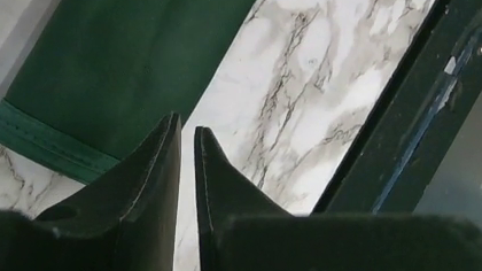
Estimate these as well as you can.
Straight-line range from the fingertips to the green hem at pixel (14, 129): 6.5 cm.
